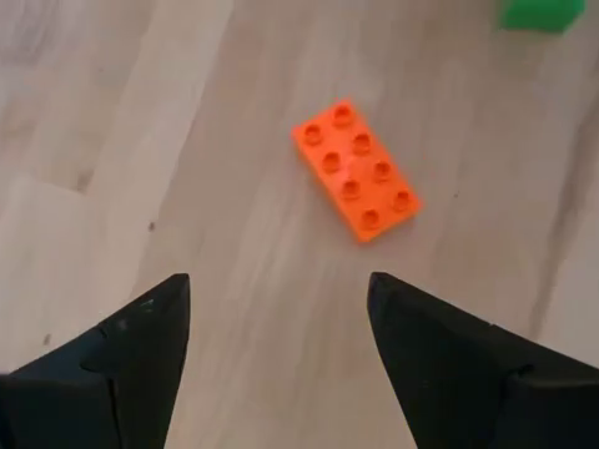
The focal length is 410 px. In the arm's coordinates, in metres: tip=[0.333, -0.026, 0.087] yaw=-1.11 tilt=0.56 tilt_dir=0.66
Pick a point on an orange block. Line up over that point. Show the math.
Orange block: at (342, 150)
Where the gripper would land: (286, 303)
Error right in the image ≈ 0.029 m
Error up in the image ≈ 0.069 m
Image right, in the arm's axes = (cos(yaw), sin(yaw)) = (cos(-1.11), sin(-1.11)) = (0.445, -0.896)
Image up, in the arm's axes = (-sin(yaw), cos(yaw)) = (0.896, 0.445)
Move = error right × image right + error up × image up = 0.029 × (0.445, -0.896) + 0.069 × (0.896, 0.445) = (0.075, 0.005) m
Target = tip + move = (0.333, -0.026) + (0.075, 0.005) = (0.408, -0.021) m
Length of the move = √(0.075² + 0.005²) = 0.075 m
Already lined up (within 0.02 m)? 0.075 ≥ 0.02, so no
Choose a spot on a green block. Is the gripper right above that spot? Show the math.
Green block: at (525, 19)
Where the gripper would land: (286, 303)
Error right in the image ≈ 0.119 m
Error up in the image ≈ 0.133 m
Image right, in the arm's axes = (cos(yaw), sin(yaw)) = (cos(-1.11), sin(-1.11)) = (0.445, -0.896)
Image up, in the arm's axes = (-sin(yaw), cos(yaw)) = (0.896, 0.445)
Move = error right × image right + error up × image up = 0.119 × (0.445, -0.896) + 0.133 × (0.896, 0.445) = (0.172, -0.047) m
Target = tip + move = (0.333, -0.026) + (0.172, -0.047) = (0.505, -0.073) m
Length of the move = √(0.172² + (-0.047)²) = 0.178 m
Lined up (within 0.02 m)? 0.178 ≥ 0.02, so no
